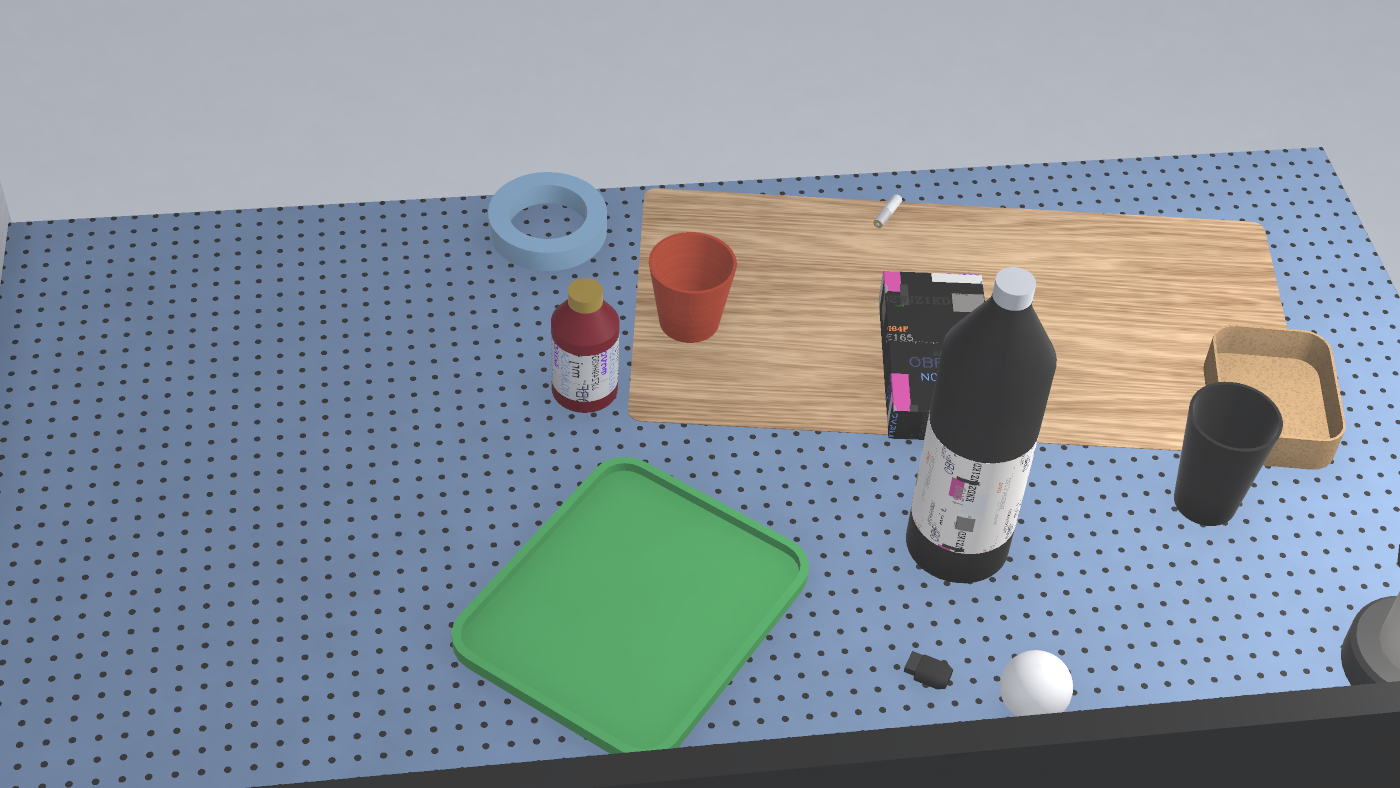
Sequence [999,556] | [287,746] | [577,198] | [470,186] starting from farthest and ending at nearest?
[470,186] > [577,198] > [999,556] > [287,746]

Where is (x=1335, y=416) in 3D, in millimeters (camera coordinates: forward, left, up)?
(1822, -566, -20)

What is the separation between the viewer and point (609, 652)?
1.642 meters

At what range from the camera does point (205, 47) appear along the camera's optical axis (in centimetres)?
342.1

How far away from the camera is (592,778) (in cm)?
110.3

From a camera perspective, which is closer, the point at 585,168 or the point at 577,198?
the point at 577,198

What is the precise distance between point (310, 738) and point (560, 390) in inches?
15.58

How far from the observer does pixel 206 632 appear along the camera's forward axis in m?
1.641

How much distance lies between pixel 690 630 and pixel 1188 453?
0.445 m

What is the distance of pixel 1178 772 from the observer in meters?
1.173

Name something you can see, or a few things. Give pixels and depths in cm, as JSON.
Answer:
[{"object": "cup", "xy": [691, 284], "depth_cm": 190.2}]

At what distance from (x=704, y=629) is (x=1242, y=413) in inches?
19.52

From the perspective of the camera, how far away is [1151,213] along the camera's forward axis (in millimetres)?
2031

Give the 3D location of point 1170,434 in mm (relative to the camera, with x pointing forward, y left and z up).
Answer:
(1832, -422, -36)

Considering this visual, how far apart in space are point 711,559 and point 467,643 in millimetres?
217

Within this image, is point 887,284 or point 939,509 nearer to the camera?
point 939,509

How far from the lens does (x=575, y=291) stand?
1745 millimetres

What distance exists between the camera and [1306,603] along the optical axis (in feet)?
5.616
